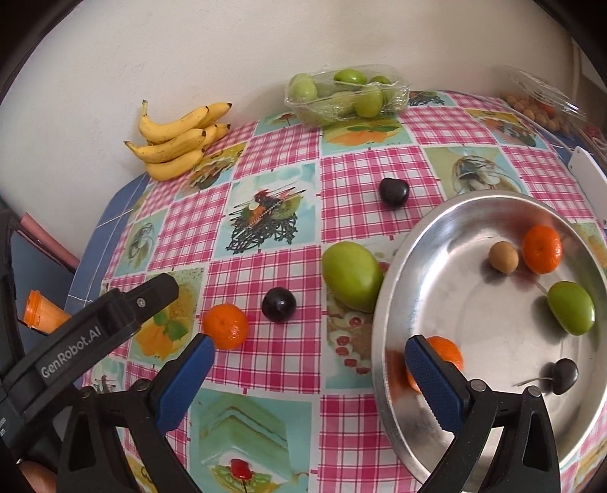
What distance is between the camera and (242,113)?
379mm

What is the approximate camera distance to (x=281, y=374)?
6.38 inches

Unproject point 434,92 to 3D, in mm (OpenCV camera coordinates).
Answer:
(232, -321, 289)

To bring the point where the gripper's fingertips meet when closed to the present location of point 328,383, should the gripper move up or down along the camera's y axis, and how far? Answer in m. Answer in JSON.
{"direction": "down", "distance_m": 0.045}

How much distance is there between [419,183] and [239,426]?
0.900 ft

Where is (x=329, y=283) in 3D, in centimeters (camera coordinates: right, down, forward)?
(1.5, 1.1, 15.9)

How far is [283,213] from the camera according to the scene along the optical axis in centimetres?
23.8

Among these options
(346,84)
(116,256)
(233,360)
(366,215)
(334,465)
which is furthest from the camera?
(116,256)

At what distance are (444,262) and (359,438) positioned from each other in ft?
0.47

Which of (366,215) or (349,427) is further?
(366,215)

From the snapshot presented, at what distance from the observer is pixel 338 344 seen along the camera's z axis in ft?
0.53

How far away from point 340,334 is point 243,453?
126mm

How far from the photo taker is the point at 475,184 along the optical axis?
18.5 cm

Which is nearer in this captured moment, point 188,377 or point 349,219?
point 188,377

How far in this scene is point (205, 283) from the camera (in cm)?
22.6

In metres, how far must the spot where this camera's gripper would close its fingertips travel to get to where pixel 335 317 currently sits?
0.05

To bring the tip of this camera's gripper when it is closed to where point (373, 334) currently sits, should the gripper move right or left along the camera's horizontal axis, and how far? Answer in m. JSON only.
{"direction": "right", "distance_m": 0.037}

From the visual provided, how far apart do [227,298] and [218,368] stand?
6.6cm

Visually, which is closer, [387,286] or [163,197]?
[387,286]

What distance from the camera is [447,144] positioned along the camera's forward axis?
0.714 feet

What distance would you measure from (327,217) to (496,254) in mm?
156

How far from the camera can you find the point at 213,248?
0.25 meters

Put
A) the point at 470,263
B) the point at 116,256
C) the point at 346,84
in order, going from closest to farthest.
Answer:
the point at 470,263, the point at 346,84, the point at 116,256

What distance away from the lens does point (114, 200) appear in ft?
1.65

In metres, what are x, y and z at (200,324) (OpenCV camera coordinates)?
(-0.104, 0.056, 0.205)

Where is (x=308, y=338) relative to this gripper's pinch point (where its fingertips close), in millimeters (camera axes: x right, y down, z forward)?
(-1, 17, 41)

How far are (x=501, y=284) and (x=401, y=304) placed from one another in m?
0.10
